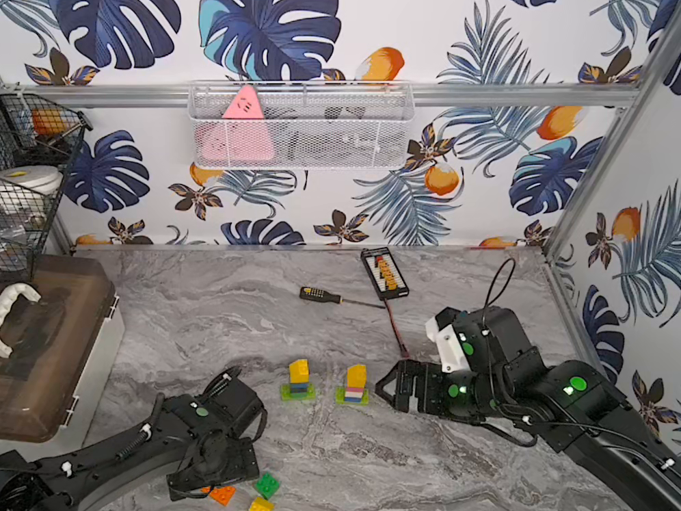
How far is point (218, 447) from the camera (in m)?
0.645
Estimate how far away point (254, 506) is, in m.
0.829
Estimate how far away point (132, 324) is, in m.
1.098
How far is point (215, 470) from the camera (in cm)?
71.9
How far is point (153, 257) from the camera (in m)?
1.220
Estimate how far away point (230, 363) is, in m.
1.028
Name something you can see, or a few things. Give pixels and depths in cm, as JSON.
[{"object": "lime long base lego brick", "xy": [287, 391], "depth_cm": 96.6}, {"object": "black screwdriver bit case", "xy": [388, 281], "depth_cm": 114.8}, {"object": "black yellow screwdriver", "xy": [306, 292], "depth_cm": 111.7}, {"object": "yellow sloped lego brick", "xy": [262, 507], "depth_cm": 82.7}, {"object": "brown translucent tool case", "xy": [35, 325], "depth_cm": 85.9}, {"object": "red black cable", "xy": [390, 311], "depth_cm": 111.3}]
